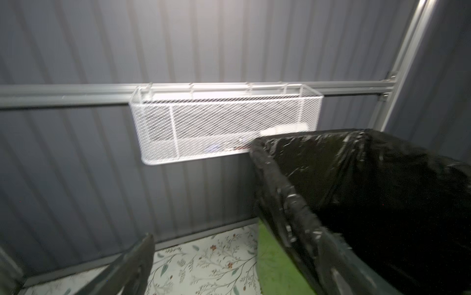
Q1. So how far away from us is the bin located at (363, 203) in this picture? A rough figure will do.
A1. 39 centimetres

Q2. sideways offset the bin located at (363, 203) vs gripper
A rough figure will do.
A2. 31 centimetres to the right

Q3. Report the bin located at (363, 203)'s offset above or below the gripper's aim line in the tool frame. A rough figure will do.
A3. 20 centimetres down

